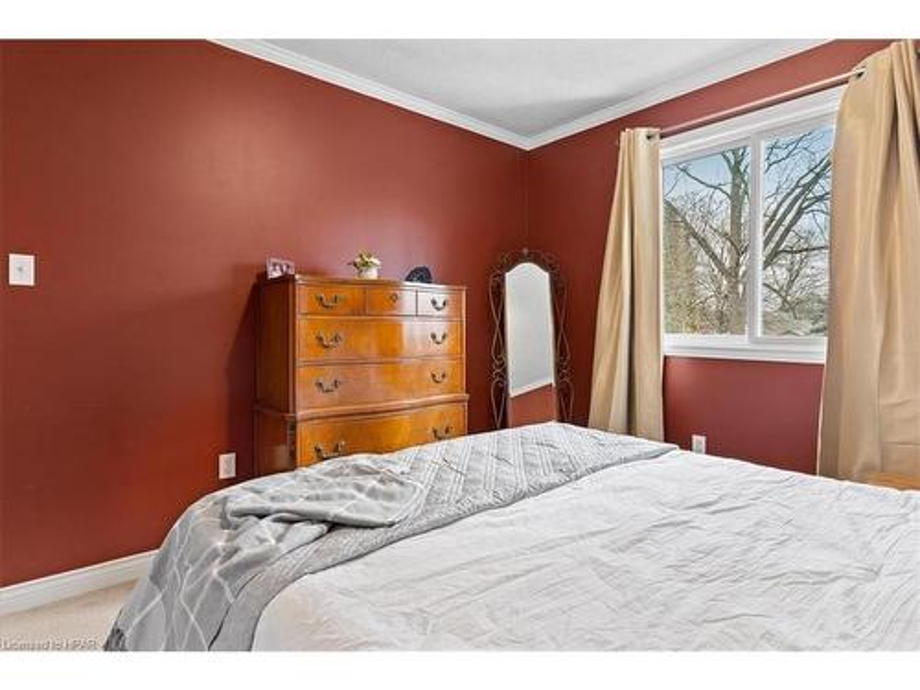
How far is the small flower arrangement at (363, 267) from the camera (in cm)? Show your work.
Endpoints: (349, 265), (381, 265)
Actual span ~ 16.6 cm
Apparent span = 381 - 349 = 32 px
Focal length ~ 530 px
Depth = focal length * actual span / apparent span = 530 * 16.6 / 32 = 274.9 cm
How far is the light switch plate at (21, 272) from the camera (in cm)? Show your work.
Endpoints: (21, 253), (21, 286)
Actual span ~ 12.9 cm
Apparent span = 286 - 253 = 33 px
Depth = focal length * actual span / apparent span = 530 * 12.9 / 33 = 207.2 cm
